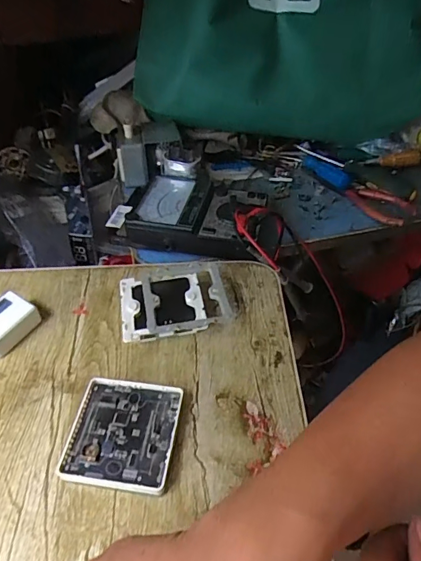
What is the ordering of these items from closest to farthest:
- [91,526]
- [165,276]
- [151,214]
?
[91,526] < [165,276] < [151,214]

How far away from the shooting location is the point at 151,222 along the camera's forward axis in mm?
515

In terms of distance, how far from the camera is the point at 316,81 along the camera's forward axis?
780mm

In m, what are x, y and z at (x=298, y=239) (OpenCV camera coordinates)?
(0.114, -0.054, 0.555)

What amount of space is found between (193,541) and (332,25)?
718 millimetres

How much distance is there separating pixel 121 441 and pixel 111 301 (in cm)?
17.0

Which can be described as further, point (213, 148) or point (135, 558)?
point (213, 148)

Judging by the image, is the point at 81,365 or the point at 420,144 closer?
the point at 81,365

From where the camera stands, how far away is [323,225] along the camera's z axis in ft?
1.915

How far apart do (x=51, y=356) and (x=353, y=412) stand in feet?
0.977

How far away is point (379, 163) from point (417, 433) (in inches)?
20.40

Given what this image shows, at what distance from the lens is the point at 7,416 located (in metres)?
0.383

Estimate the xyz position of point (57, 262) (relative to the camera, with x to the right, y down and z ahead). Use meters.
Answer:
(-0.286, -0.034, 0.786)

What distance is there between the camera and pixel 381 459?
237mm

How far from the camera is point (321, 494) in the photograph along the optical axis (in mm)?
220

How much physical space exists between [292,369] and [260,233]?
177 millimetres

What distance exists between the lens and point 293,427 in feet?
1.213

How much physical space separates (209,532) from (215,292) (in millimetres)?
245

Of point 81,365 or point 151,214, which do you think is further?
point 151,214

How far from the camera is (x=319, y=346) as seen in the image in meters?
0.846

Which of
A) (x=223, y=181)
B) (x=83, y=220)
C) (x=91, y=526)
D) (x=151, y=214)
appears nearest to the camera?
(x=91, y=526)

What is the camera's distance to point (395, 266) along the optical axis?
0.919m

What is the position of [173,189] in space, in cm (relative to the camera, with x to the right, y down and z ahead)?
(-5.1, -12.6, 58.0)
